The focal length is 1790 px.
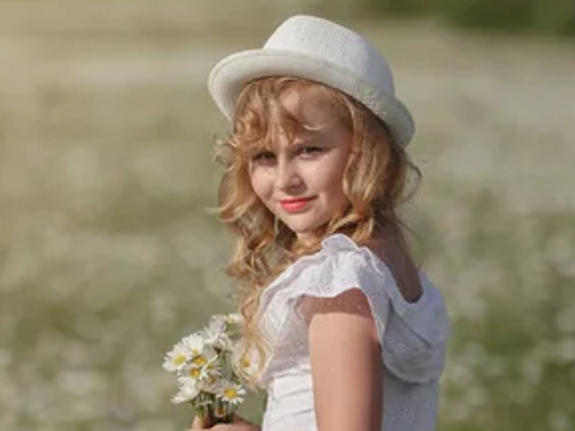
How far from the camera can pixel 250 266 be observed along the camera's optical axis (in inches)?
155

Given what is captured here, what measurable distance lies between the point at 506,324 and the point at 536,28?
673 inches

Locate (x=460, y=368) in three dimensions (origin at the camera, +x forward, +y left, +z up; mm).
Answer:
(9449, -915, -809)

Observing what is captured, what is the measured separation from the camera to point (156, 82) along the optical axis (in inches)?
977

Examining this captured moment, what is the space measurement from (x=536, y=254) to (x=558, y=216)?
1.57 meters

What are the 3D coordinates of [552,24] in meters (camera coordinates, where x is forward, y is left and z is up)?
(27.01, -4.00, 2.88)

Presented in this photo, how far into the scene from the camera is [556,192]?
49.7 ft

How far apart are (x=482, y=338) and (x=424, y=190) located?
5486mm

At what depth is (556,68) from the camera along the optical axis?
78.6ft

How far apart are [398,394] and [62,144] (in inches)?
606

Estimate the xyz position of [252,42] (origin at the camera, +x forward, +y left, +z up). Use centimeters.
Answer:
(2630, 51, 254)

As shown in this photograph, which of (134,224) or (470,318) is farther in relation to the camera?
(134,224)

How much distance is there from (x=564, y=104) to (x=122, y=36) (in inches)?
385

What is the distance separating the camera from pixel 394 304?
356cm

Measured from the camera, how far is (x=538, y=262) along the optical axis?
12.3 meters

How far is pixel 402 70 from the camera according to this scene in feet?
80.3

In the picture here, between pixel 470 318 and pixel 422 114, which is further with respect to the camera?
pixel 422 114

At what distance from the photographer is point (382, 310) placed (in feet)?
11.4

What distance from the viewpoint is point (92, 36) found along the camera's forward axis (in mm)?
27905

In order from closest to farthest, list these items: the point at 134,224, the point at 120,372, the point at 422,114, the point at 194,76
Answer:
1. the point at 120,372
2. the point at 134,224
3. the point at 422,114
4. the point at 194,76

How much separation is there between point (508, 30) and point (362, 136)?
24.2m

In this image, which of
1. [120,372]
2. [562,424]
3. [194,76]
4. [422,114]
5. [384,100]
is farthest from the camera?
[194,76]

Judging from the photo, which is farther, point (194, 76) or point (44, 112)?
point (194, 76)
